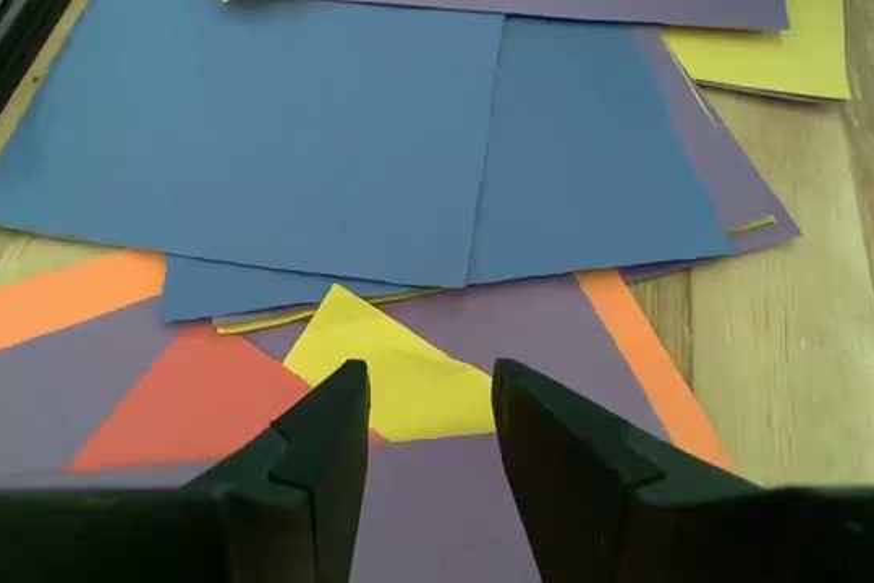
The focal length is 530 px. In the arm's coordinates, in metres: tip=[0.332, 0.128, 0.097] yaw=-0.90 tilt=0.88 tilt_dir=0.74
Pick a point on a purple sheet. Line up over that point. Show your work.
Purple sheet: pixel (424, 502)
Spot straight below the gripper: (442, 475)
Gap right in the image: about -0.007 m
Gap up in the image: about -0.009 m
Image right, in the arm's axes = (cos(yaw), sin(yaw)) = (cos(-0.90), sin(-0.90)) = (0.622, -0.783)
Image up, in the arm's axes = (-sin(yaw), cos(yaw)) = (0.783, 0.622)
Move = gap right * image right + gap up * image up = -0.007 * (0.622, -0.783) + (-0.009) * (0.783, 0.622) = (-0.011, 0.000) m
Target = tip + move = (0.332, 0.128) + (-0.011, 0.000) = (0.321, 0.128) m
Length of the move = sqrt((-0.011)^2 + 0.000^2) = 0.011 m
Lined up already (within 0.02 m)? 0.011 < 0.02, so yes
